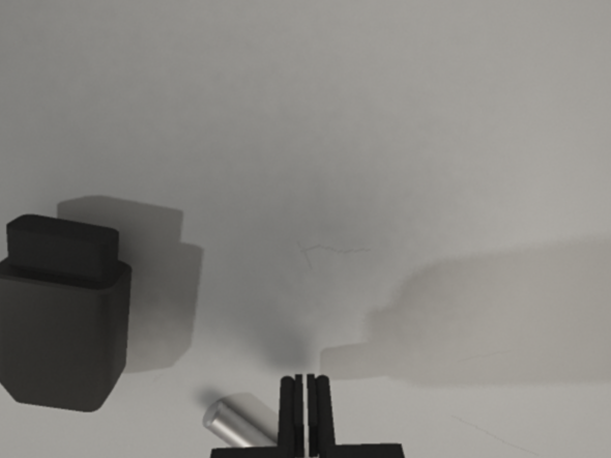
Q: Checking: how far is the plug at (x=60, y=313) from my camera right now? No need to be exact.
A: 83 mm
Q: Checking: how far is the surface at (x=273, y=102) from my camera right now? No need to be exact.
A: 82 mm
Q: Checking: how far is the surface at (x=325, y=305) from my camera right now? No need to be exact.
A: 99 mm
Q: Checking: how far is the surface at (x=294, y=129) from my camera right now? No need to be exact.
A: 84 mm
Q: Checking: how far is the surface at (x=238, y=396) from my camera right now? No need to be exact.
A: 108 mm
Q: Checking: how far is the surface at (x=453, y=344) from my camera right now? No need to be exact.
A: 104 mm
